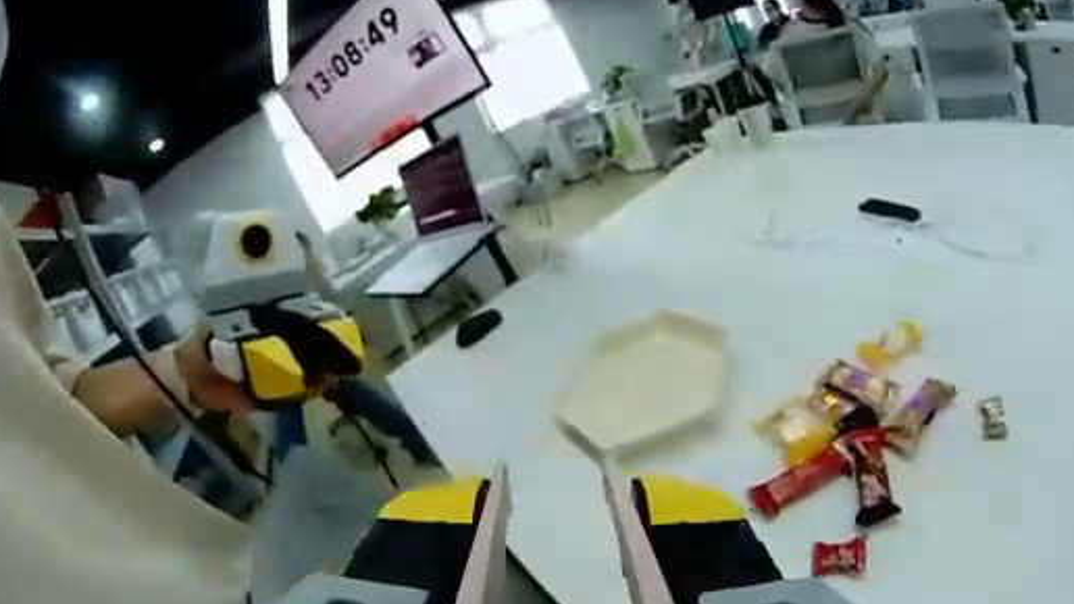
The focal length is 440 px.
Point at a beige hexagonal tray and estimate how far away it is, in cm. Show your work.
Pixel: (650, 382)
Edge pixels: (557, 416), (725, 349)
Size in pixels = √((725 - 557)² + (416 - 349)²) = 181 px
Actual size ≈ 20.9 cm
Distance from the camera = focal length · actual size / size in pixels = 440 · 20.9 / 181 = 50.8 cm
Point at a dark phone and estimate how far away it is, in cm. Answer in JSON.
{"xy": [877, 207], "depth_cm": 55.7}
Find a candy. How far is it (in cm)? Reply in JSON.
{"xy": [831, 559], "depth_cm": 21.9}
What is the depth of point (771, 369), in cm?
42.8
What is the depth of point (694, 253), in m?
0.74
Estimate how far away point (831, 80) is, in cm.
165.7
